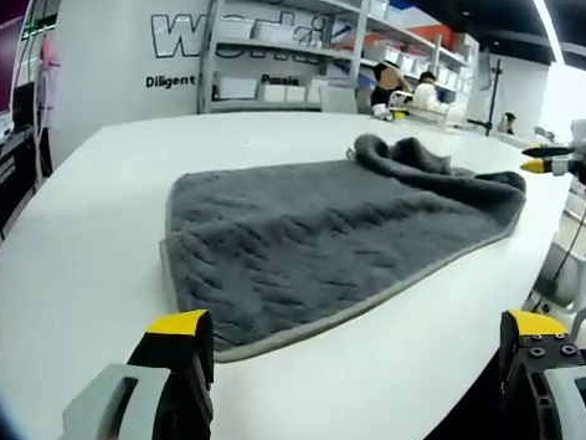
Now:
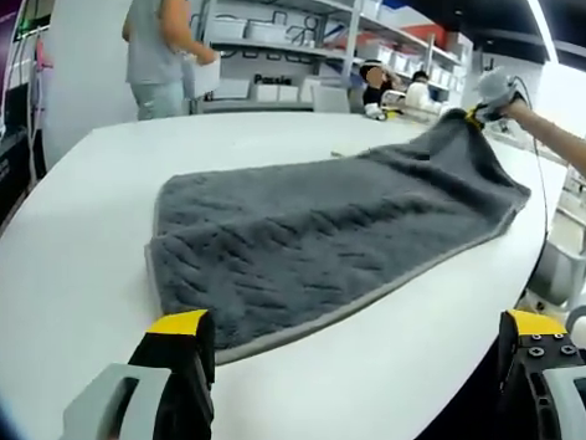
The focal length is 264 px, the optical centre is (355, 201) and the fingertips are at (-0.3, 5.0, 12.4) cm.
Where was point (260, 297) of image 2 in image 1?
[276, 293]
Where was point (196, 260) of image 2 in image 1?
[212, 257]
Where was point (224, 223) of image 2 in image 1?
[239, 220]
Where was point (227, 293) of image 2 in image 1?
[244, 290]
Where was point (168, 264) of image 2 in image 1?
[184, 260]
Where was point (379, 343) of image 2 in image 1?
[394, 339]
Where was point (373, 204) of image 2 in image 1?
[387, 203]
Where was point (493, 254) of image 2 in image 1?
[502, 254]
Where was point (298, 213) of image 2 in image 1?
[313, 211]
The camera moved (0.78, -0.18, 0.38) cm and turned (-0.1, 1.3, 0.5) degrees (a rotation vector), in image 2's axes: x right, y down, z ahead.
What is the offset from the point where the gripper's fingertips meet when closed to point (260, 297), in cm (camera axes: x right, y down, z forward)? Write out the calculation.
Match in image 1: (276, 293)
Lens distortion: too large to triangulate
Estimated depth ≈ 17.0 cm
Right of the camera ≈ -6.8 cm
Down from the camera ≈ 6.8 cm
From the fingertips = (right, down, depth) - fingertips = (-6.8, 6.8, 17.0) - (-0.3, 5.0, 12.4) = (-6.5, 1.8, 4.6) cm
Between the fingers? no
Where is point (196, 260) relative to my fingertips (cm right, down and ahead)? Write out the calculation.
Match in image 1: (212, 257)
Lens distortion: too large to triangulate
Estimated depth ≈ 17.7 cm
Right of the camera ≈ -12.5 cm
Down from the camera ≈ 4.7 cm
From the fingertips = (right, down, depth) - fingertips = (-12.5, 4.7, 17.7) - (-0.3, 5.0, 12.4) = (-12.2, -0.3, 5.3) cm
Between the fingers? no
